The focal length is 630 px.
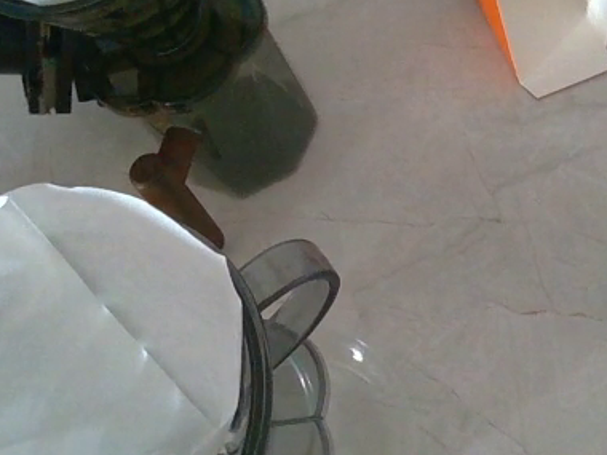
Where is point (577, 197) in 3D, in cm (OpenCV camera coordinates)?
(14.6, -1.6, 32.1)

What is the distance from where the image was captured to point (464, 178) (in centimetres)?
34.7

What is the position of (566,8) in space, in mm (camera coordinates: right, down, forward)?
(155, -130, 361)

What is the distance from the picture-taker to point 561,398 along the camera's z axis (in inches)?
11.30

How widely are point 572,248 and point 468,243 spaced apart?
2.12 inches

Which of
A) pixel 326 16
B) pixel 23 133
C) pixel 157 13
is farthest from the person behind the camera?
pixel 23 133

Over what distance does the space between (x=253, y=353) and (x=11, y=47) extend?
0.904 feet

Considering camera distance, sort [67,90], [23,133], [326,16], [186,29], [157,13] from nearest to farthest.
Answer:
[157,13], [186,29], [67,90], [326,16], [23,133]

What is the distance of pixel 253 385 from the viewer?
0.469 feet

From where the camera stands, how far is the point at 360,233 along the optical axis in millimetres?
355

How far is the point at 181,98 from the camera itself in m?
0.304

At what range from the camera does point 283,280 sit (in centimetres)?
16.5

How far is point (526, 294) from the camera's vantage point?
311mm

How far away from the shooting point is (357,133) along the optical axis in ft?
1.251

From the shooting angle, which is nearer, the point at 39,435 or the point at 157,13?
the point at 39,435

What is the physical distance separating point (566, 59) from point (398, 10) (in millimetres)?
114

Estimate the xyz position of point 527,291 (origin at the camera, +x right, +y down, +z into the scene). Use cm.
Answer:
(11.5, 3.3, 31.1)

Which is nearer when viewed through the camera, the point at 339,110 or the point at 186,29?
the point at 186,29

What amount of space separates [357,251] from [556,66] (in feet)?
0.513

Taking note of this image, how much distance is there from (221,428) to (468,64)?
11.90 inches

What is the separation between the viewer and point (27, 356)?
0.573 feet

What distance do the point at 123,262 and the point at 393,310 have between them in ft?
0.628

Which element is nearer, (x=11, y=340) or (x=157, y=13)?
(x=11, y=340)
